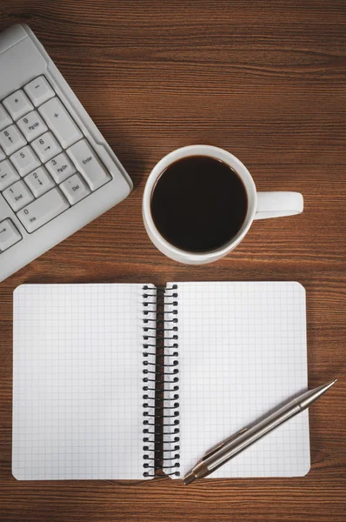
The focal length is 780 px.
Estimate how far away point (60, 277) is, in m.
0.603
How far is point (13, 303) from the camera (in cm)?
59.8
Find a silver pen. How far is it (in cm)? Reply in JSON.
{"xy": [253, 433], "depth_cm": 58.7}
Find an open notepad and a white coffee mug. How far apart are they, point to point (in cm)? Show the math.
Open notepad: pixel (127, 381), depth ~ 59.9 cm
White coffee mug: pixel (254, 204), depth ~ 53.1 cm
Difference across the image ~ 16.0 cm
Depth difference = 59.9 - 53.1 = 6.8 cm
Total distance = sqrt(difference across the image**2 + depth difference**2) = sqrt(16.0**2 + 6.8**2) = 17.4 cm
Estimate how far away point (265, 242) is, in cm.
60.7
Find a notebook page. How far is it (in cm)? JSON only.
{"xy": [78, 382], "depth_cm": 59.6}
